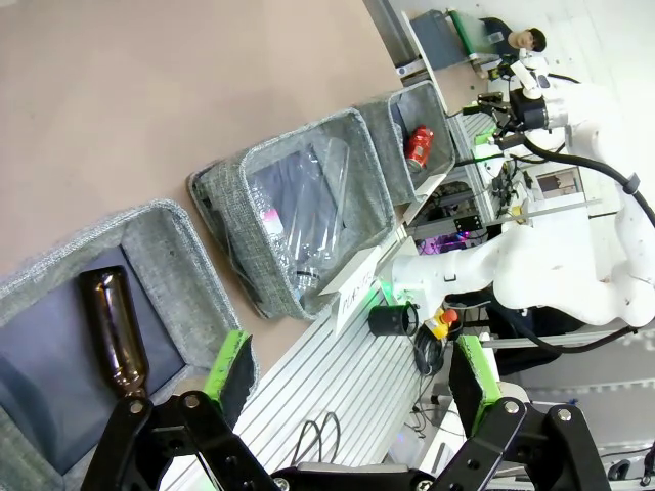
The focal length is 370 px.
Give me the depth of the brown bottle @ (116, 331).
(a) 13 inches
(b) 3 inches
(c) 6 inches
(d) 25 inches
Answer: (a) 13 inches
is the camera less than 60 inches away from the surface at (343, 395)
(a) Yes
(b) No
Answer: (a) Yes
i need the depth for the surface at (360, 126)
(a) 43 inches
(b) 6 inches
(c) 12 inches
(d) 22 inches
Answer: (d) 22 inches
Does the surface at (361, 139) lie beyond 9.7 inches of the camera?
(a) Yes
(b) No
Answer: (a) Yes
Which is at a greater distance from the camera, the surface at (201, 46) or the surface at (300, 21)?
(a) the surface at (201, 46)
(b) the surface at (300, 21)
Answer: (b) the surface at (300, 21)
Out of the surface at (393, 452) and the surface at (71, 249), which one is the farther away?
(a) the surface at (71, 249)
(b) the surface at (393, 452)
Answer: (b) the surface at (393, 452)
